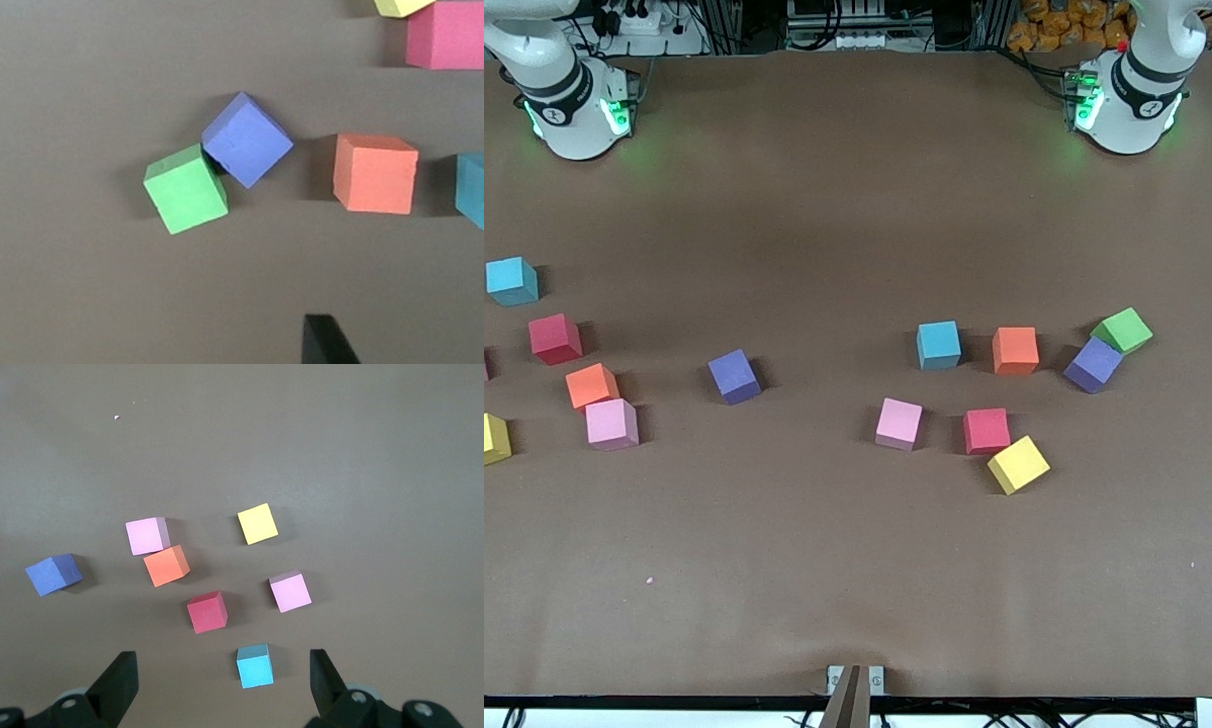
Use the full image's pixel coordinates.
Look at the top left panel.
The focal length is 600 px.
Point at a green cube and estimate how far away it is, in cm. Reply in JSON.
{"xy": [184, 188], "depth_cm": 55.9}
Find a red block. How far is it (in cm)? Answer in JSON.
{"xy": [456, 36], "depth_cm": 52.5}
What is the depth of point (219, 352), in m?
0.66
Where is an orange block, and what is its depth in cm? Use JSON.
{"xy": [376, 173], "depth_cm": 55.1}
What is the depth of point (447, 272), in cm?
63.2
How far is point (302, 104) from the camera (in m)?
0.60
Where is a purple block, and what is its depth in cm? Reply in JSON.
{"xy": [249, 138], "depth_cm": 54.7}
